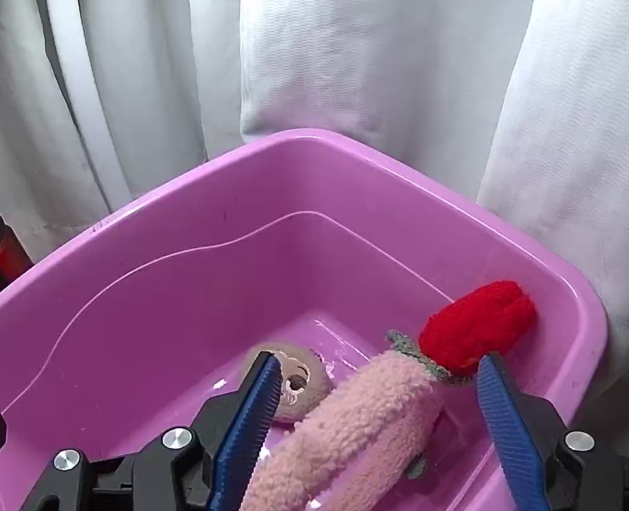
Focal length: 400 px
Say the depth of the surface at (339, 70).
Depth: 239 millimeters.
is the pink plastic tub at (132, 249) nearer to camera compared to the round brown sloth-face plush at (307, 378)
yes
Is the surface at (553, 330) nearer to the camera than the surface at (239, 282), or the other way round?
The surface at (553, 330).
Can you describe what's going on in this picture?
A gripper with two blue-padded black fingers is reaching over a pinkish-purple plastic tub. Inside are fuzzy soft items, including a pale pink piece, a bright red piece with some grey-green parts near it, and a round brown one with an animal face. Light fabric hangs in the background, and part of something red and black shows at the left edge.
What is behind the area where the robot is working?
Pale grey-white fabric hangs in folds behind it, like a curtain.
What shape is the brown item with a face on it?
Round, like a disc
